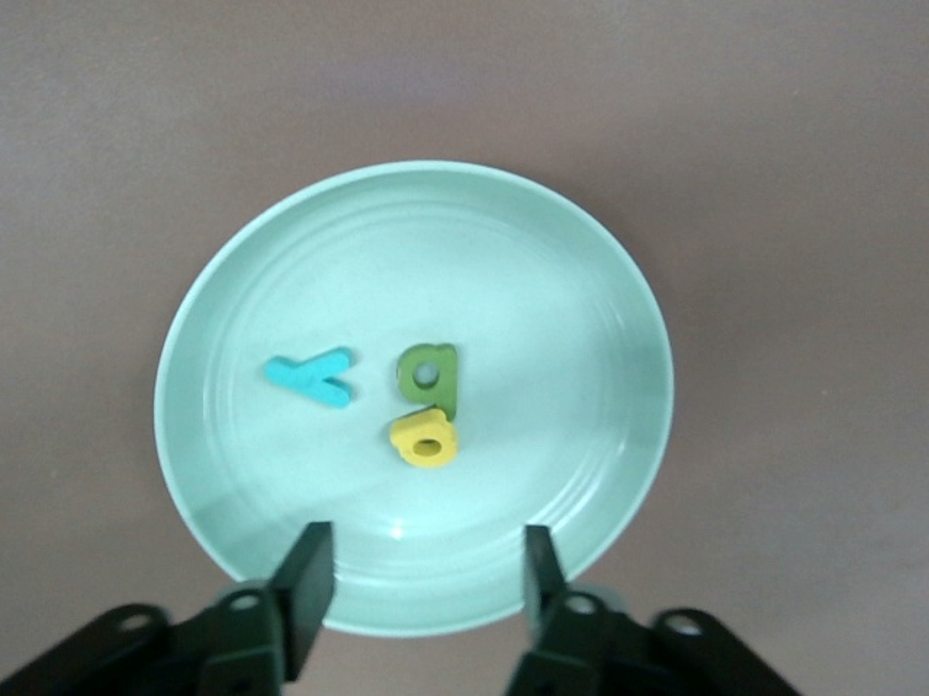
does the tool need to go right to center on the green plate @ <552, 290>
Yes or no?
Yes

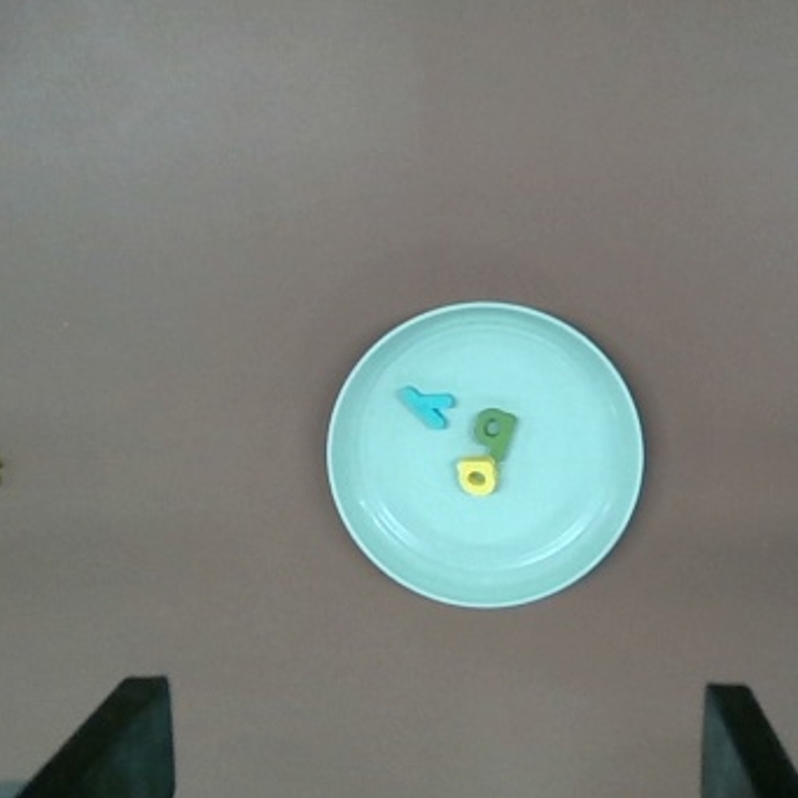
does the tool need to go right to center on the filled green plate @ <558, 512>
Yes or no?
Yes

